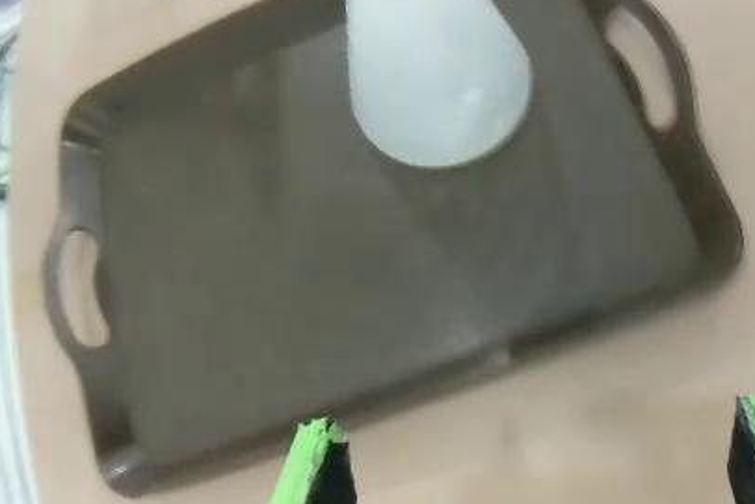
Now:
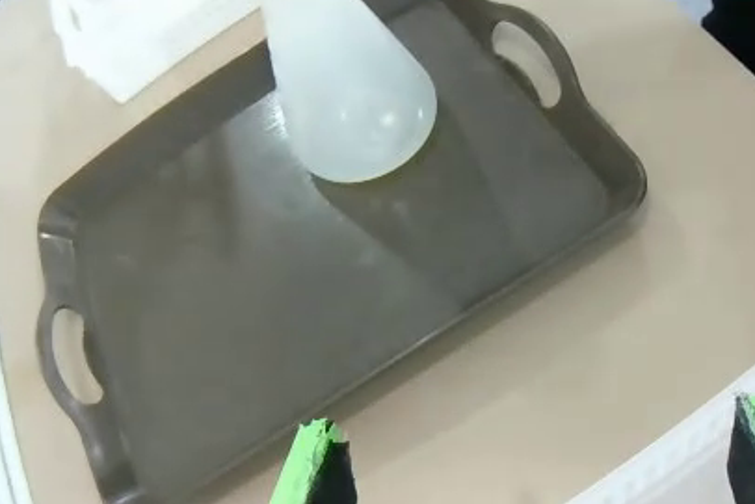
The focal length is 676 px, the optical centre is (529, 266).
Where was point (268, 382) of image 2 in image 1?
[289, 370]
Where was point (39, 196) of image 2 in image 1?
[70, 91]
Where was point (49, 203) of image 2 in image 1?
[79, 103]
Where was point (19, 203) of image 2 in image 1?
[47, 94]
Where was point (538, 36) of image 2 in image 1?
[660, 37]
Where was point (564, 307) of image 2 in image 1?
[621, 365]
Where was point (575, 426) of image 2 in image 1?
[603, 496]
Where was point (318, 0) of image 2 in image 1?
out of view
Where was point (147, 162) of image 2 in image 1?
[192, 78]
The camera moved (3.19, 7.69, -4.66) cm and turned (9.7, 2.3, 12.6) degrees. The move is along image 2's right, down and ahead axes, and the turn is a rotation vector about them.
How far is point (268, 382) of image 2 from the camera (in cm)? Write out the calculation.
Same point in image 1: (289, 370)
Lens distortion: too large to triangulate
Depth by eye: about 38.5 cm
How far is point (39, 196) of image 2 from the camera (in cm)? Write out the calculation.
Same point in image 1: (70, 91)
Lens distortion: too large to triangulate
Depth by eye: about 48.2 cm
